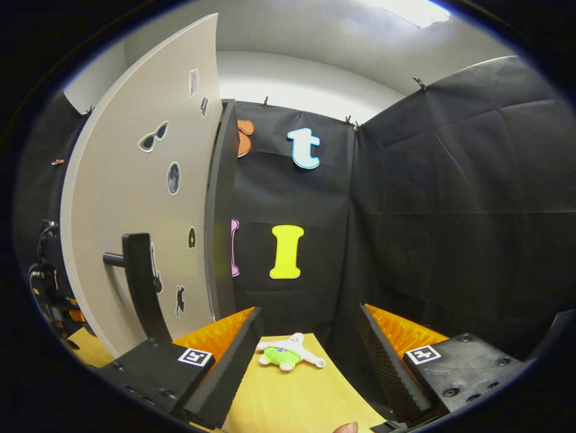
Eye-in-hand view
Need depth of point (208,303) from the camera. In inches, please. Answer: 15.0 in
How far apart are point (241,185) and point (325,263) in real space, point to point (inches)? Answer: 26.5 in
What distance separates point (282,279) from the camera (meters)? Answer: 1.014 m
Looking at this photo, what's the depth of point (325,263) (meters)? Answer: 1.095 m
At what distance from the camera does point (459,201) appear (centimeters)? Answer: 47.5 cm
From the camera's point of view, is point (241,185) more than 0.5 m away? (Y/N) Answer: Y
